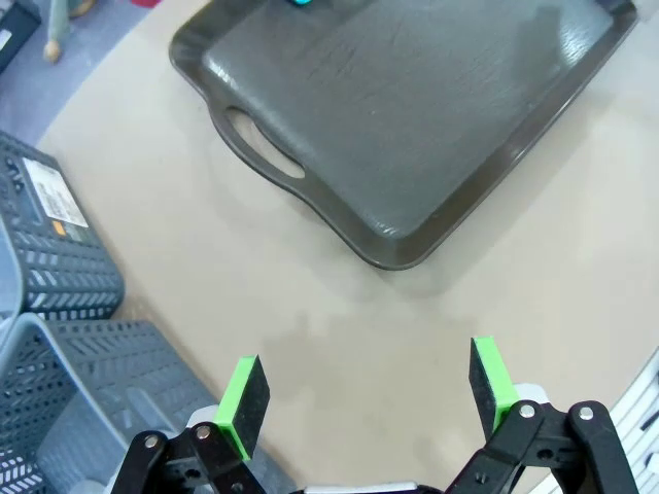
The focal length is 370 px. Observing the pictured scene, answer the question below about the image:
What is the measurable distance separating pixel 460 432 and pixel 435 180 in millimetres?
194

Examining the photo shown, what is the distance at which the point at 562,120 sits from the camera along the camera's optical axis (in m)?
0.26

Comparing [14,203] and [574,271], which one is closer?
[14,203]

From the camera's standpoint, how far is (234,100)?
0.934 ft

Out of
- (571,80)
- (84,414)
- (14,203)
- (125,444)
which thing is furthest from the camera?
(84,414)

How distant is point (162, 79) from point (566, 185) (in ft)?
1.22

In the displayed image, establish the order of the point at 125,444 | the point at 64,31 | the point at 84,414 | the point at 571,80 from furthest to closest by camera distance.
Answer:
1. the point at 64,31
2. the point at 84,414
3. the point at 571,80
4. the point at 125,444

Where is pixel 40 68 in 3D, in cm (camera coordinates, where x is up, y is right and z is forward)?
(107.5, -169.8, 149.8)

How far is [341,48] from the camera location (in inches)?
11.02

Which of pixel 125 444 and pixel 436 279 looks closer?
pixel 125 444

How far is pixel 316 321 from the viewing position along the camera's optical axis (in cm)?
27.4

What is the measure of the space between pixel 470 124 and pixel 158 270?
279 millimetres

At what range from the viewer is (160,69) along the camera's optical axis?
30.7cm

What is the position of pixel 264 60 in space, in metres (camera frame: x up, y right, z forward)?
(0.165, -0.058, 0.288)

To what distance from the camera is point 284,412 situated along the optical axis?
0.27 metres

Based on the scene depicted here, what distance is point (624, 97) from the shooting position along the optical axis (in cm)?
25.1

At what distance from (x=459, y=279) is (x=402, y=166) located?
0.307 ft

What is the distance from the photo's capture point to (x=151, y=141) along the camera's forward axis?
0.30m

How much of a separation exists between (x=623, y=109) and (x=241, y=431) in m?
0.38

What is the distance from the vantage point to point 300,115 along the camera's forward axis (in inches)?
11.04

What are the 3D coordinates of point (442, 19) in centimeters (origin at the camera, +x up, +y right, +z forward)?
(20.3, 9.5, 27.1)

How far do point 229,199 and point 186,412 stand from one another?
0.541 feet
